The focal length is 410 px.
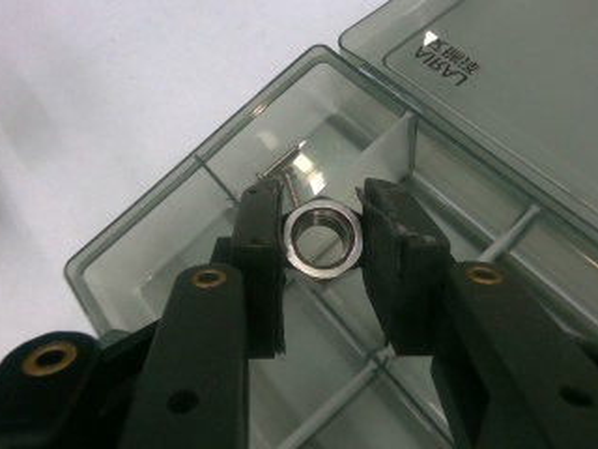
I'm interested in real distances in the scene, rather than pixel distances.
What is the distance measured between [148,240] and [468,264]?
0.418 ft

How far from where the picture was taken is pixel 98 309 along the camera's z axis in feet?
0.47

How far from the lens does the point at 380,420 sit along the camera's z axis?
14.3 cm

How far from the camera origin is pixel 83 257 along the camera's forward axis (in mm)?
146

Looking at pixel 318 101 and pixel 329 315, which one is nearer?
pixel 329 315

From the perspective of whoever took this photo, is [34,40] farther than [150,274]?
Yes

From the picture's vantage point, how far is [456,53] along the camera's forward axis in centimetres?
16.7

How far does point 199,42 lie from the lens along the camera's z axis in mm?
230

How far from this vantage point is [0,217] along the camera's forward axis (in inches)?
8.68

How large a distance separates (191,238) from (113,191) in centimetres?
5.7

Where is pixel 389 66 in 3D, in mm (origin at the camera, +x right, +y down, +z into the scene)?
(37, -65, 167)

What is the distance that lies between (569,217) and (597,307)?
0.05m

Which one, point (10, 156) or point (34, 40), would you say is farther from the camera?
point (34, 40)

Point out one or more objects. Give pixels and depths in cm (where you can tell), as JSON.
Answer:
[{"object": "thin metal pin", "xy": [283, 167], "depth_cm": 18.6}, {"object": "box", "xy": [178, 201], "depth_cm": 16.0}, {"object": "shiny metal nut", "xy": [322, 236]}]

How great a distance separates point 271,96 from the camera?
0.513 ft

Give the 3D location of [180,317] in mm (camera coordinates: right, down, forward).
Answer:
(-19, 15, 65)

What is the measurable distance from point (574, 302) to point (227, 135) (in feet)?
0.45

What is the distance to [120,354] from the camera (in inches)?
2.67
